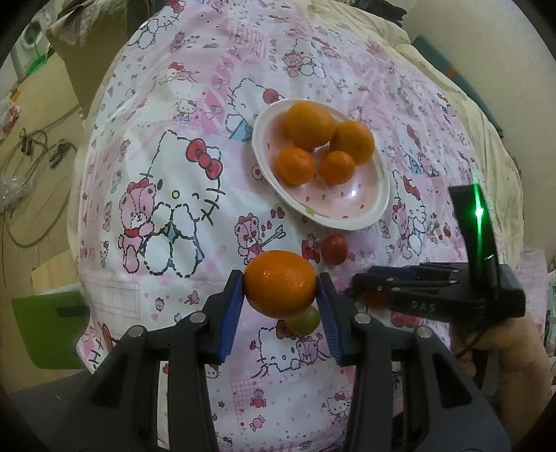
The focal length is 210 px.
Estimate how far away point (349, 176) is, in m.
0.248
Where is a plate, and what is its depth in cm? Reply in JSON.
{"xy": [354, 204], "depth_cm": 26.6}
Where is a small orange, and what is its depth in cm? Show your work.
Position in the image: (278, 280)
Endpoints: (280, 250), (280, 319)
Size in the image = 319 - 250 = 69 px
True size ~ 3.8 cm
Depth = focal length * true size / size in the image = 210 * 3.8 / 69 = 11.6 cm
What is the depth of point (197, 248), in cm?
17.3
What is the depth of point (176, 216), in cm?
17.0
